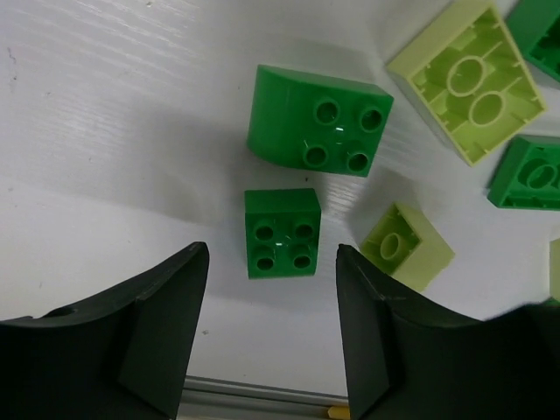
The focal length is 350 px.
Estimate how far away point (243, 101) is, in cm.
13.1
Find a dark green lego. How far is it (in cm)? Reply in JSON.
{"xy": [526, 179], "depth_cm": 15.0}
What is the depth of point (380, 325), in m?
0.072
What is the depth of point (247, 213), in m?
0.138
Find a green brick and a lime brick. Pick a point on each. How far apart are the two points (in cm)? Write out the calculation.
Green brick: pixel (313, 122), depth ≈ 11.8 cm
Lime brick: pixel (464, 74), depth ≈ 11.5 cm
Offset in the image plane ≈ 5.3 cm
Depth offset = 11.8 − 11.5 = 0.3 cm
Total distance = √(offset in the image plane² + depth offset²) = √(5.3² + 0.3²) = 5.3 cm
